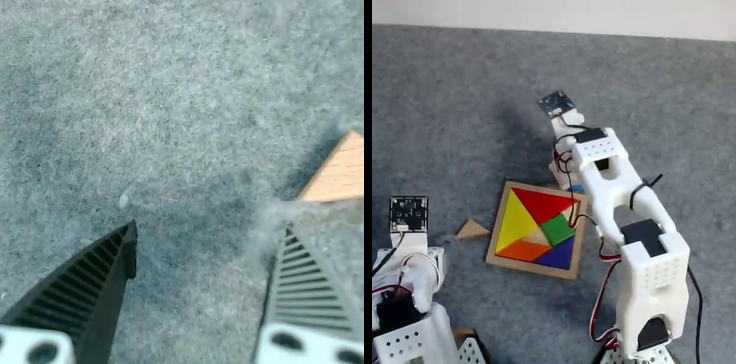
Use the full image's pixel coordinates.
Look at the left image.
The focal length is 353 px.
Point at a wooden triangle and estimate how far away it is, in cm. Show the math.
Pixel: (354, 172)
Edge pixels: (342, 139), (350, 197)
Size in the image = sqrt((350 - 342)^2 + (197 - 139)^2) = 59 px
Physical size ≈ 2.1 cm
Depth = focal length * physical size / size in the image = 353 * 2.1 / 59 = 12.6 cm
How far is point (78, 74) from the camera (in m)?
0.17
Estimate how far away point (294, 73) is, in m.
0.14
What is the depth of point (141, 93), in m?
0.16
